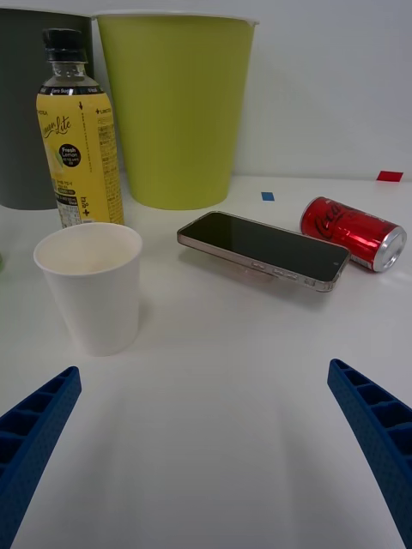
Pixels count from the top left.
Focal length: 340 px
> Should a centred tool travel towards or away from the left side of the frame to grab the white paper cup at (94, 280)?
Towards.
> Suppose the image were accidentally flipped horizontally. Would the yellow bottle at (76, 124) then show up to the right or left of the red can at (378, 244)?
Right.
> To shrink the gap between the yellow bottle at (76, 124) and the red can at (378, 244), which way in the picture should the yellow bottle at (76, 124) be slid, left or right?
Right.
> Suppose you list the objects from nearest to farthest relative to the camera. Is the white paper cup at (94, 280) listed later than the red can at (378, 244)?
No.
